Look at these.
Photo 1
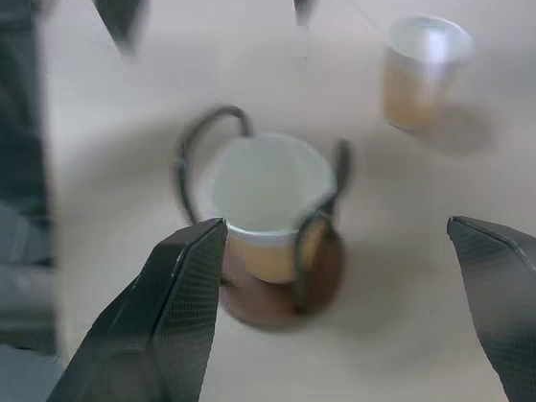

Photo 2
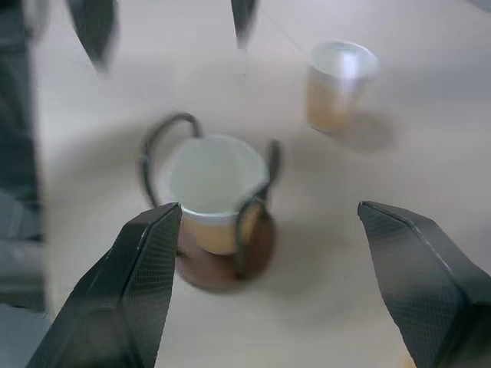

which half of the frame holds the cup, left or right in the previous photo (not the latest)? right
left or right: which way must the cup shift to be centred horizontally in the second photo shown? left
